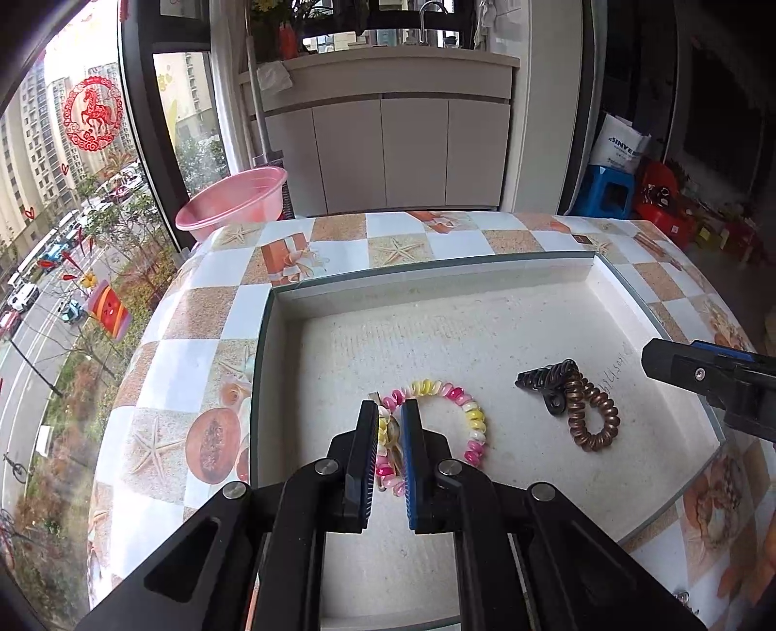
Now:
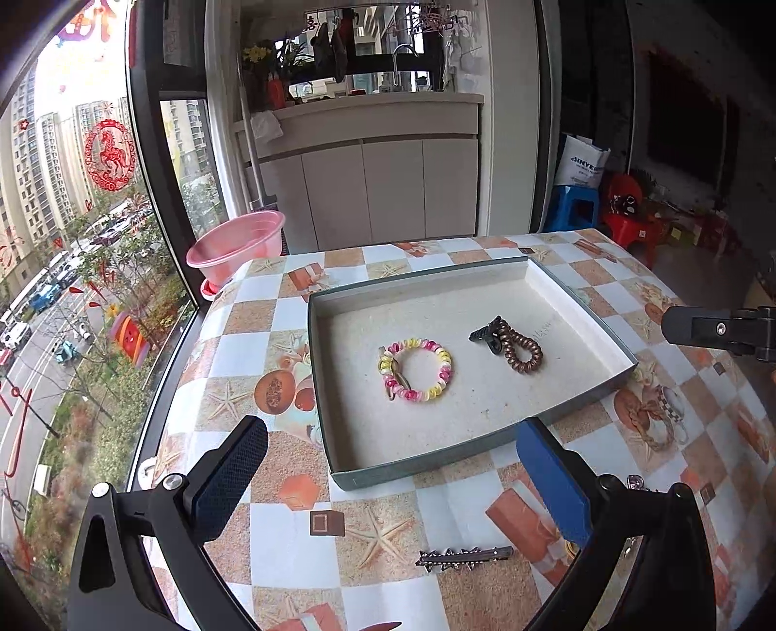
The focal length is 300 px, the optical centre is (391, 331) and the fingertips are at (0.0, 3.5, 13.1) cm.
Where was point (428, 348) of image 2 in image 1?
[451, 398]
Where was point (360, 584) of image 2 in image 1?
out of view
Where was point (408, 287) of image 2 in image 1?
[423, 282]
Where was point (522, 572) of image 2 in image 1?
out of view
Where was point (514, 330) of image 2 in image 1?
[586, 380]
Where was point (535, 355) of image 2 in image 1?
[610, 423]
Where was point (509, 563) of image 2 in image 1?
out of view
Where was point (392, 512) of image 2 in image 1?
out of view
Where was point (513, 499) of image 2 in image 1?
out of view
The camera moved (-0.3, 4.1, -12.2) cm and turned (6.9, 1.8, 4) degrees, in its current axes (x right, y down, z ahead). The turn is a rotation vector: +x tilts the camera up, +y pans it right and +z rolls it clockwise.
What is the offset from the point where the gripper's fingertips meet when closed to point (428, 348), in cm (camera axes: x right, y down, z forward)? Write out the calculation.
Same point in image 1: (451, 398)
Lens distortion: small
Corrected for the turn = (451, 398) rotated by (-6.9, -1.8, -4) degrees = (449, 432)
Shift in y = 432 - 348 = 84 px
Pixels from centre = 432 - 331 = 101 px
Depth = (focal length × move down - pixels from centre × move ahead) / shift = (300 × 4.1 - 101 × (-12.2)) / 84 = (1230 - (-1232.2)) / 84 = 2462.2 / 84 = 29.3 cm
Right of the camera = (x - centre x) × depth / focal length = (428 - 391) × 29.3 / 300 = 3.6 cm
Down from the camera = (y - centre y) × depth / focal length = (348 - 331) × 29.3 / 300 = 1.7 cm
From the fingertips = (right, down, depth) - fingertips = (3.6, 1.7, 29.3) - (0.0, 3.5, 13.1) = (3.6, -1.8, 16.2) cm
Would closing now pinch that exact spot? no
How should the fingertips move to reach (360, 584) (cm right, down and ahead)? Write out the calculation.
Same point in image 1: out of view, so can't triangulate
Depth ≈ 14.2 cm
Right of the camera ≈ -2.0 cm
Down from the camera ≈ 16.3 cm
From the fingertips = (right, down, depth) - fingertips = (-2.0, 16.3, 14.2) - (0.0, 3.5, 13.1) = (-2.0, 12.8, 1.1) cm
Would closing now pinch that exact spot? no
